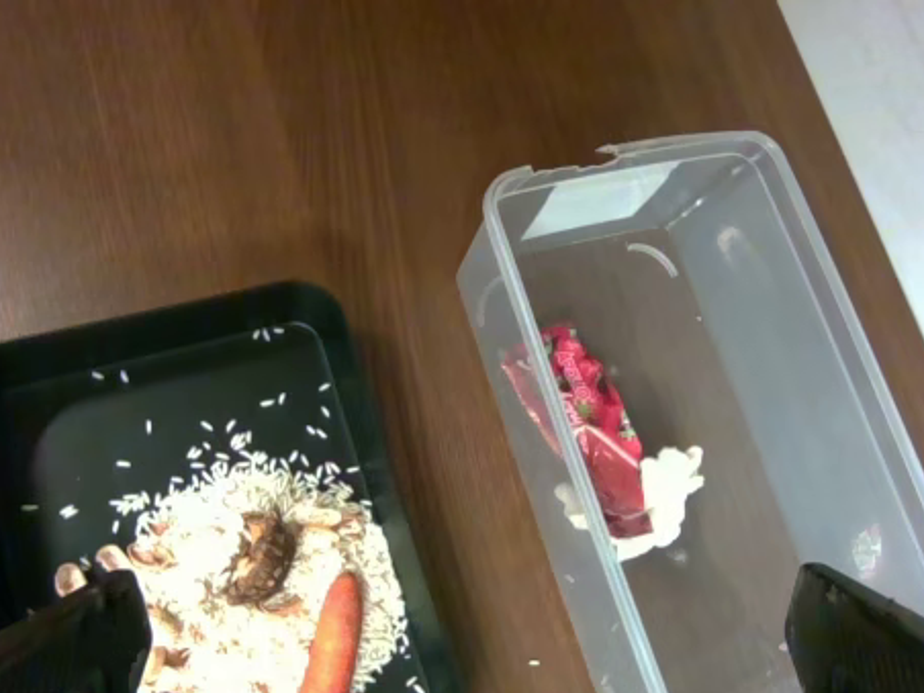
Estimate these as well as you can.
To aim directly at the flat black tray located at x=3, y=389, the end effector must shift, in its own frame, down.
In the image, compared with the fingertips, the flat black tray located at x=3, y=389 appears higher.
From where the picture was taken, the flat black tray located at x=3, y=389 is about 31.9cm away.
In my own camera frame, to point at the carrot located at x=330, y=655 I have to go down.
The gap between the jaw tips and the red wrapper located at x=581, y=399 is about 30.8cm.
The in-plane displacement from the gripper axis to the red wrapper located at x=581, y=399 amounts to 6.4cm right and 11.8cm down.
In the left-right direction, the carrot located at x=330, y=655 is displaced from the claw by 6.8cm left.
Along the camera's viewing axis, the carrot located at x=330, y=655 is 31.5cm out.
